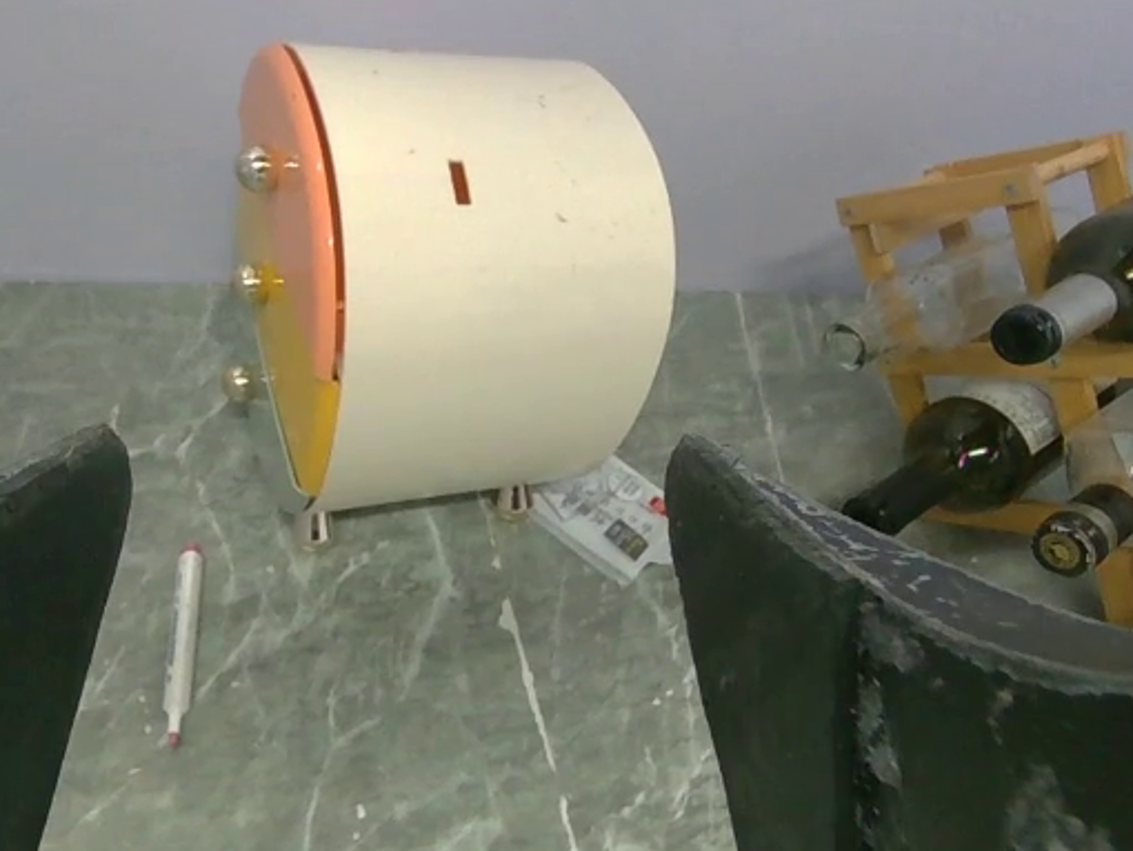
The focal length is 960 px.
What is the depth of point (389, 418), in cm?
43.4
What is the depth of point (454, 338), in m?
0.424
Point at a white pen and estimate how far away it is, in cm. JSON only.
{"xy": [176, 698], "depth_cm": 47.2}
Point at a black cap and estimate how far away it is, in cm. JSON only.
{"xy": [1027, 332], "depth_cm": 45.0}
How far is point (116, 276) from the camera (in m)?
0.691
